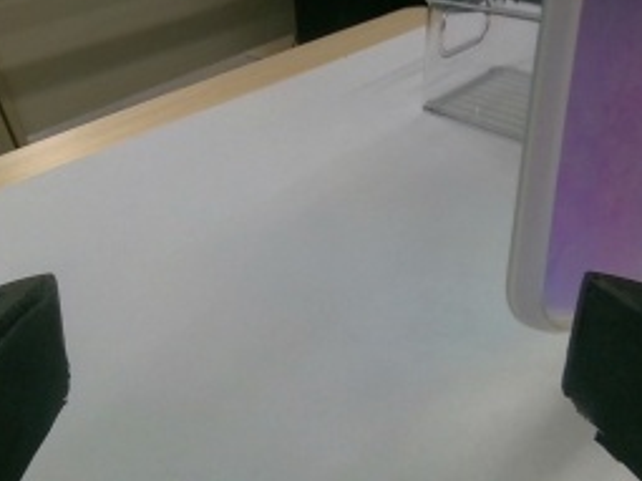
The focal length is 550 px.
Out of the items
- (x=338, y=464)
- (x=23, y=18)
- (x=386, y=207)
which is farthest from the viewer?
(x=23, y=18)

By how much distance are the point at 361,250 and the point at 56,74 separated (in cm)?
138.3

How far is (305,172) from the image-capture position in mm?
331

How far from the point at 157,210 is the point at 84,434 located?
0.146m

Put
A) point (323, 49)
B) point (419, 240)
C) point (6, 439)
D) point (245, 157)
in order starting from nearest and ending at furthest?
1. point (6, 439)
2. point (419, 240)
3. point (245, 157)
4. point (323, 49)

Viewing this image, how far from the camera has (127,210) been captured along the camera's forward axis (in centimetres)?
30.9

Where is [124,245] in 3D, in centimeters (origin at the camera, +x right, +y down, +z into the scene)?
(-10.5, 0.3, 28.2)

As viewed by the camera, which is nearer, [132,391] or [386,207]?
[132,391]

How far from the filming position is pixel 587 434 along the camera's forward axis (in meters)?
0.191

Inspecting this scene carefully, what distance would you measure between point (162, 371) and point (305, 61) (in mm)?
396

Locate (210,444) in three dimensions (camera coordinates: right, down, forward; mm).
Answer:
(-40, 73, 188)

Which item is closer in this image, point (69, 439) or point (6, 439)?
point (6, 439)

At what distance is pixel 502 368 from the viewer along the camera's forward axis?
213mm

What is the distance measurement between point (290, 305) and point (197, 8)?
1561 millimetres

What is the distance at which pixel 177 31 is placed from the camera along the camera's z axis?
1.569 metres

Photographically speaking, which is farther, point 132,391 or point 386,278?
point 386,278

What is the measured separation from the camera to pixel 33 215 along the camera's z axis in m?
0.307

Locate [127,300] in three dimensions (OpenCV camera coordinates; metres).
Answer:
(-0.091, 0.028, 0.248)

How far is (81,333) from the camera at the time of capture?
0.232 m

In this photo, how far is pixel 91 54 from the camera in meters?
1.419

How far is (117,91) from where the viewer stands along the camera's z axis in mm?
1513

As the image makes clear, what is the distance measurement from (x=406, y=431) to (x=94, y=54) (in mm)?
1499

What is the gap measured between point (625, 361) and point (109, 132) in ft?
1.402
